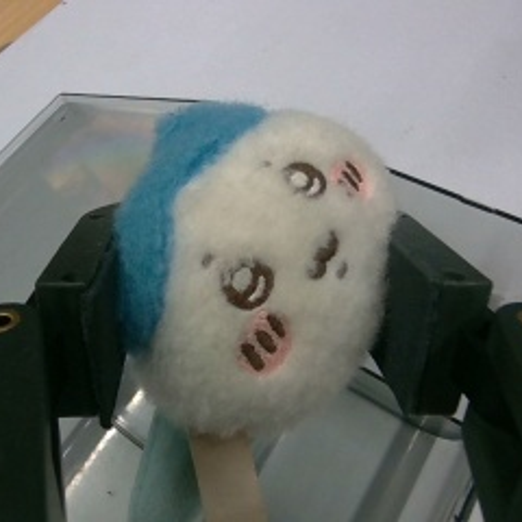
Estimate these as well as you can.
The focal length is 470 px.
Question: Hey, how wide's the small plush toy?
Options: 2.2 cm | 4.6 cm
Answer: 4.6 cm

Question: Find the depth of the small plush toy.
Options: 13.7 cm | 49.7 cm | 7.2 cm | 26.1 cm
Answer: 7.2 cm

